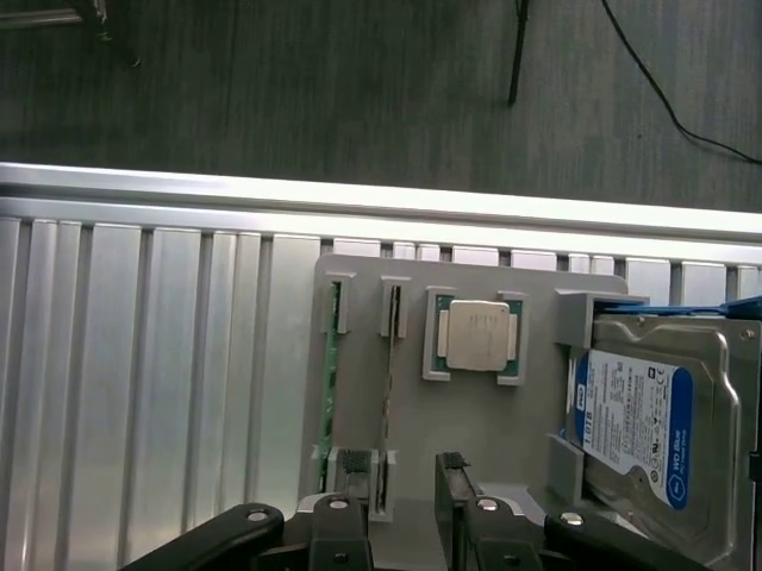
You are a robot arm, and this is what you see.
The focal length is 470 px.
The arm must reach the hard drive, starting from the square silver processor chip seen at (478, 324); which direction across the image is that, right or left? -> right
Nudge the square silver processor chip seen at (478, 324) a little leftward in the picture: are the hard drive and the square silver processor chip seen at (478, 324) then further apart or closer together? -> further apart
